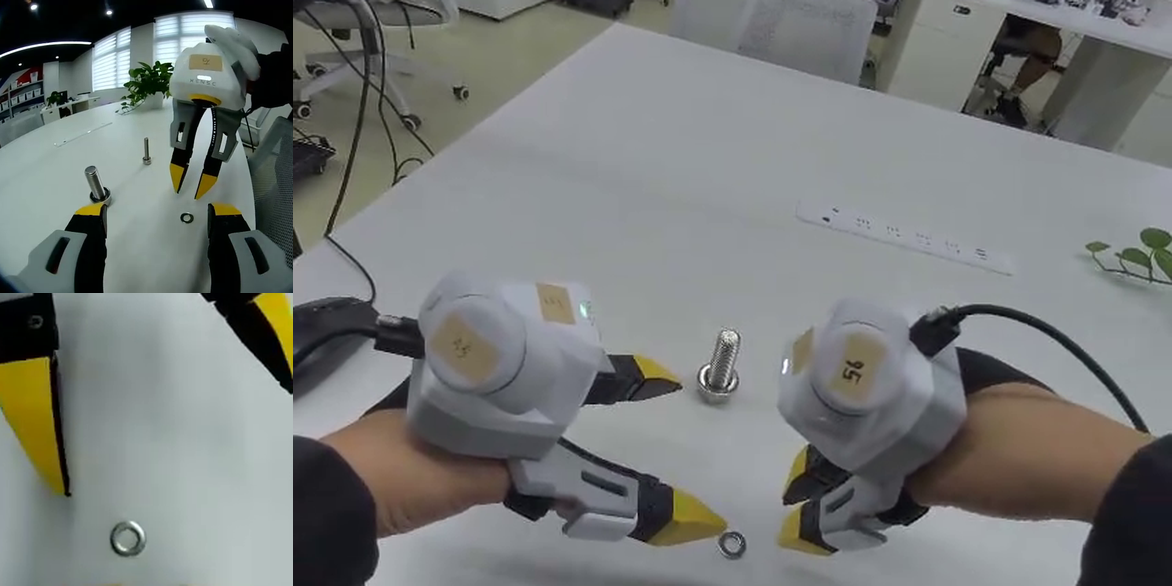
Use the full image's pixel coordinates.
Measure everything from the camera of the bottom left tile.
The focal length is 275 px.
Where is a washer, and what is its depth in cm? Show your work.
Position in the image: (127, 536)
Edge pixels: (110, 539), (145, 539)
Size in pixels = 145 - 110 = 35 px
Actual size ≈ 1.9 cm
Distance = focal length * actual size / size in pixels = 275 * 1.9 / 35 = 14.9 cm
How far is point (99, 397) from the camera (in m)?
0.171
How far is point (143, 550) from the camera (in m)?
0.144
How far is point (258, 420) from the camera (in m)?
0.167
